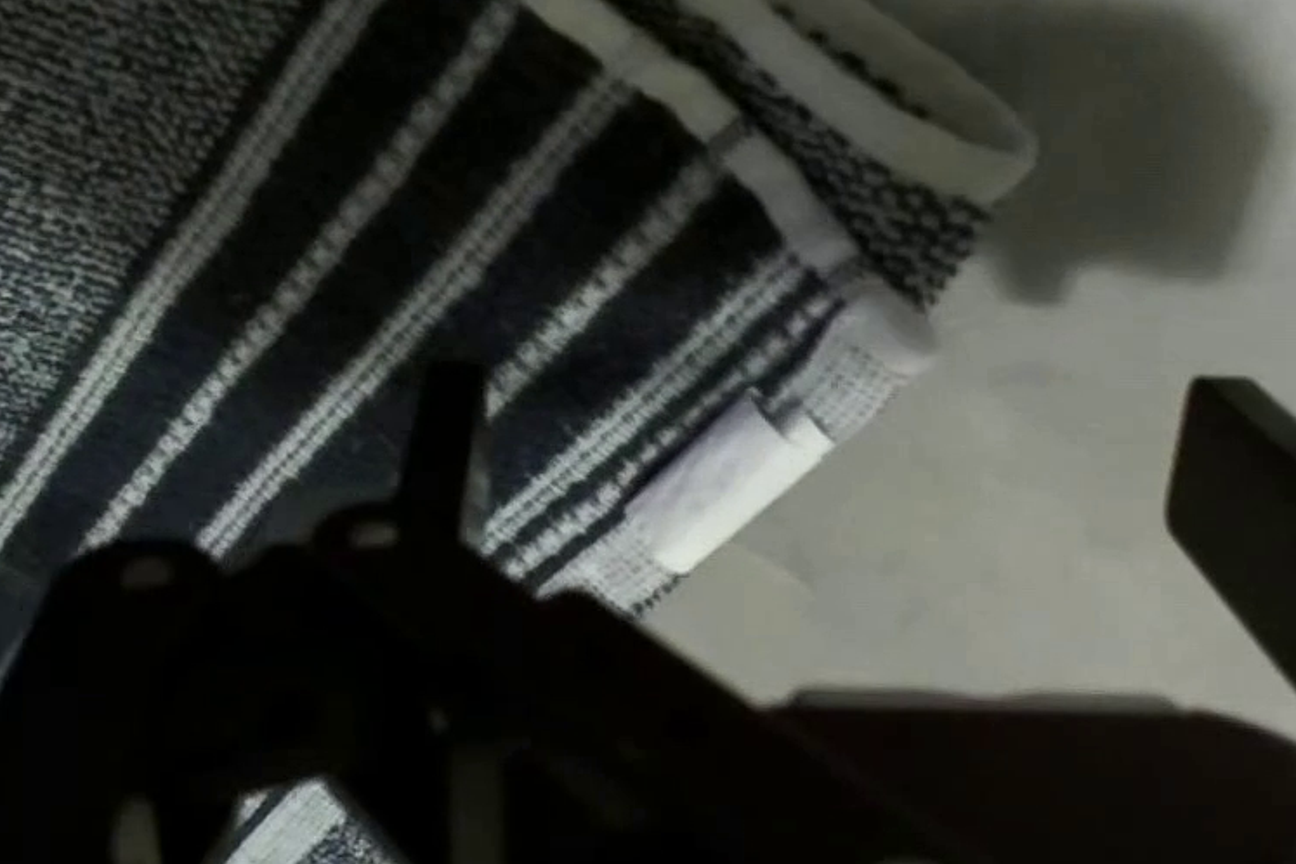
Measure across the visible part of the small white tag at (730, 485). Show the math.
Physical size ≈ 1.6 cm
Endpoints: (692, 440), (755, 514)
Apparent size = sqrt((755 - 692)^2 + (514 - 440)^2) = 97 px
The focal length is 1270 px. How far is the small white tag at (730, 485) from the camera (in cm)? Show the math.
Depth = focal length * physical size / apparent size = 1270 * 1.6 / 97 = 20.9 cm
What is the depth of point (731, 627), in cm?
26.3
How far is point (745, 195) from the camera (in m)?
0.191
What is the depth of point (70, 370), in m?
0.252
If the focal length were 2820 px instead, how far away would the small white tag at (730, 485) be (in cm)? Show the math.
Depth = focal length * physical size / apparent size = 2820 * 1.6 / 97 = 46.5 cm
